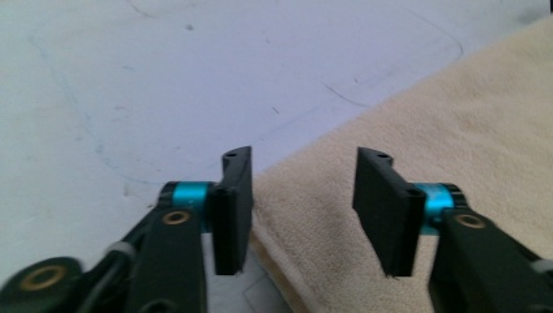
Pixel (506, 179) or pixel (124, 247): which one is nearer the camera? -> Out of pixel (506, 179) and pixel (124, 247), closest to the camera is pixel (124, 247).
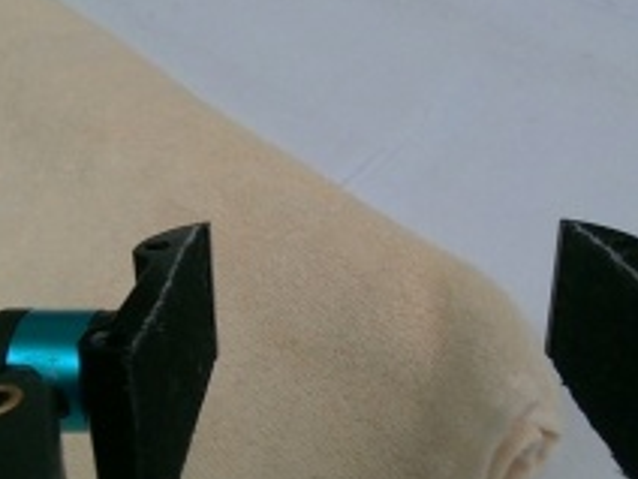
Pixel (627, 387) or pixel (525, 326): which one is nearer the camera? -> Out of pixel (627, 387) and pixel (525, 326), closest to the camera is pixel (627, 387).
